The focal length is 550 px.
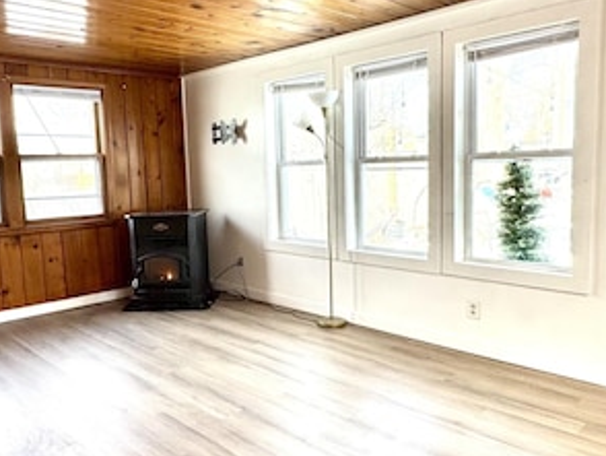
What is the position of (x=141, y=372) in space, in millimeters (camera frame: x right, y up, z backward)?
(-1028, -911, -3455)

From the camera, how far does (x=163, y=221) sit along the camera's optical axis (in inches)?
196

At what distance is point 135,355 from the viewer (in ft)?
12.4

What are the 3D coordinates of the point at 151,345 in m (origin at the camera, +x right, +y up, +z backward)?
(-1.11, -0.86, -4.00)

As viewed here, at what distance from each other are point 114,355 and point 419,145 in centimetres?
260

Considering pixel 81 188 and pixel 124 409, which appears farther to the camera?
pixel 81 188

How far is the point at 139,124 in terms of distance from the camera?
5.48 metres

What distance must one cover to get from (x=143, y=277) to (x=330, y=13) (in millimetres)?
2844

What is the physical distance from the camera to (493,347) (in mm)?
3524

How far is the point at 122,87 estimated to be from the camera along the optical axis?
5.31 meters

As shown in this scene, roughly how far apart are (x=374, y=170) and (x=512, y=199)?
1103 mm

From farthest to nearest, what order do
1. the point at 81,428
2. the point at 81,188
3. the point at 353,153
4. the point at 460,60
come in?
1. the point at 81,188
2. the point at 353,153
3. the point at 460,60
4. the point at 81,428

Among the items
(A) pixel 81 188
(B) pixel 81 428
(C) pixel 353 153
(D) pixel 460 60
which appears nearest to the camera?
(B) pixel 81 428

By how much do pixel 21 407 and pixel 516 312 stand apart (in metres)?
2.91

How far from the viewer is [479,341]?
11.8 ft

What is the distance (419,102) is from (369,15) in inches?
26.8

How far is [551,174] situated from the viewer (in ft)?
10.8

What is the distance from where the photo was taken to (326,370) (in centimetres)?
342

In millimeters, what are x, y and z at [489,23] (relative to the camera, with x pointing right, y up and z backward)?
(1123, 1235, -3352)

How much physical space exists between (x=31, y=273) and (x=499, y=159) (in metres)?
3.99

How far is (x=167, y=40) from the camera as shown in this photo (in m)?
4.21

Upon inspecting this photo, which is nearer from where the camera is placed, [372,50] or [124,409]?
[124,409]
